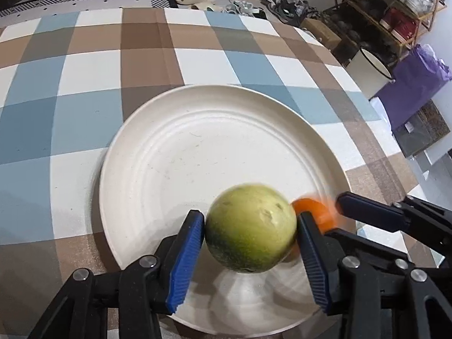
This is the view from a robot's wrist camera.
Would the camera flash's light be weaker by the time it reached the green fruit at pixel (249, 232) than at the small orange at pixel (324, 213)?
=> no
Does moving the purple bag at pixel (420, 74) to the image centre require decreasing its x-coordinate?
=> yes
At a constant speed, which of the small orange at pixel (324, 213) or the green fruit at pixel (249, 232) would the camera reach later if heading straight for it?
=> the small orange
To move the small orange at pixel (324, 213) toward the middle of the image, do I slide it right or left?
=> left
